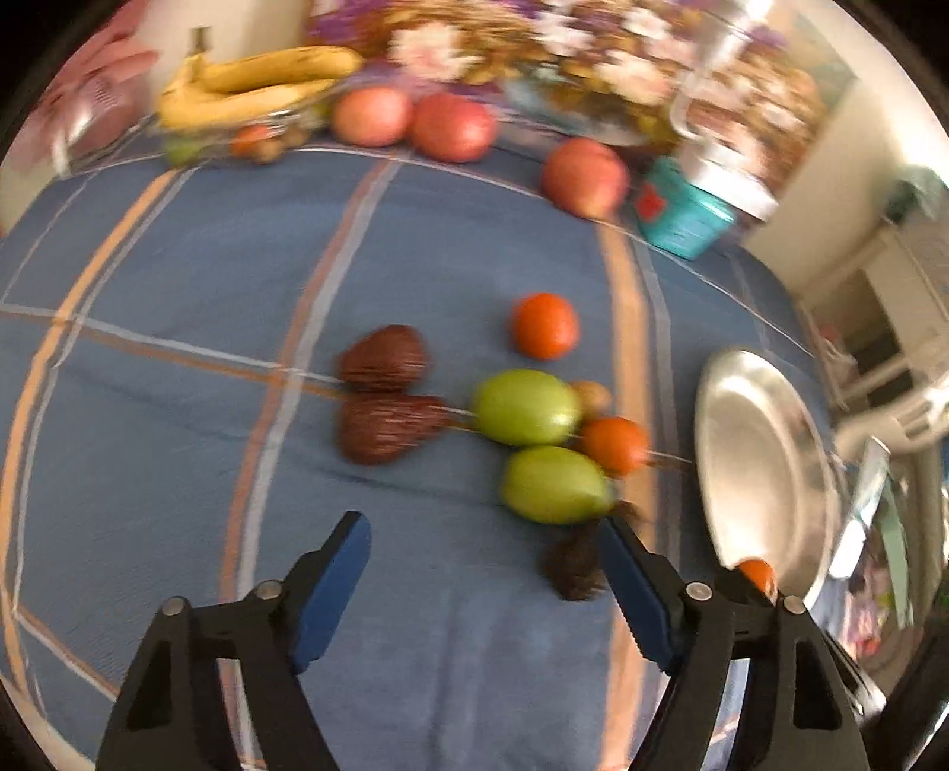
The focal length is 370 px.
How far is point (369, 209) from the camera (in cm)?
22.2
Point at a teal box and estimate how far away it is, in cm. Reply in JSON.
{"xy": [682, 217], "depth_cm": 27.1}
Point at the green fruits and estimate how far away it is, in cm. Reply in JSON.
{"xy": [525, 407], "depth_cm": 16.7}
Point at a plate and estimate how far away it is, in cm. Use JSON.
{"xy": [766, 463], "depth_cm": 25.2}
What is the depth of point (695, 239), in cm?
29.6
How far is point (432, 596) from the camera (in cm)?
15.2
